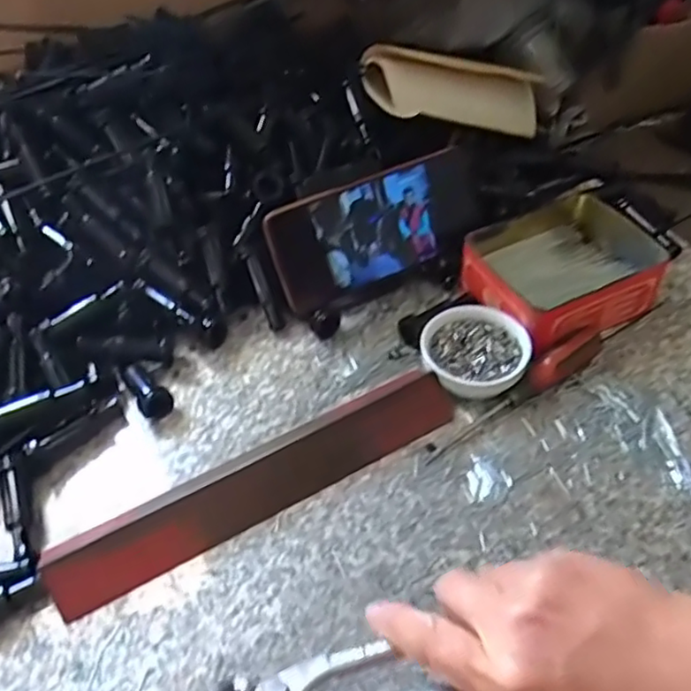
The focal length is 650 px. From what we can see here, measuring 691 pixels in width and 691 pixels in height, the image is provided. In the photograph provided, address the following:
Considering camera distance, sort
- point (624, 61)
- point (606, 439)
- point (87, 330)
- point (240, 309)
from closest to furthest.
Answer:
point (606, 439) < point (87, 330) < point (240, 309) < point (624, 61)

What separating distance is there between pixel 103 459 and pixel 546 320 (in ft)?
1.268

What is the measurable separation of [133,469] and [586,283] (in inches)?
16.28

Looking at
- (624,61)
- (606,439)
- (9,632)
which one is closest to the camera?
(9,632)

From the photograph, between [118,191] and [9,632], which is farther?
[118,191]

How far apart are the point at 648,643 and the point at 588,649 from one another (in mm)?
22

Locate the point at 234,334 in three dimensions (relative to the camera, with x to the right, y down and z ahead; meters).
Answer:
(-0.086, -0.009, 0.503)

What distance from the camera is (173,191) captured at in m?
0.521

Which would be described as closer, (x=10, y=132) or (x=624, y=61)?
(x=10, y=132)

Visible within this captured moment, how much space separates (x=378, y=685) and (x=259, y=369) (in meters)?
0.230

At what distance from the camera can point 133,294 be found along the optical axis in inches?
19.42

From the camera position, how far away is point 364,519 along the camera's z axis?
0.390 m

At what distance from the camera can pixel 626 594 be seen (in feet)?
0.833

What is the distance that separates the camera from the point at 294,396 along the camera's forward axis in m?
0.460

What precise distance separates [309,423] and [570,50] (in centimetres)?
51.2

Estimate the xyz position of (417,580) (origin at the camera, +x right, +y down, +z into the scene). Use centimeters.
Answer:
(4.0, 13.2, 36.4)

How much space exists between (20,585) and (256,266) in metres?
0.265

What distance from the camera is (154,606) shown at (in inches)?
14.23

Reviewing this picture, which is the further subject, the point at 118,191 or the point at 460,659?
the point at 118,191

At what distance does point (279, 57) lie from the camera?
1.959ft

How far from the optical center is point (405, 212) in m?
0.494

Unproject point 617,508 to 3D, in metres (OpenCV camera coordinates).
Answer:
(0.162, 0.097, 0.386)

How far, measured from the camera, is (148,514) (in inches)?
15.42
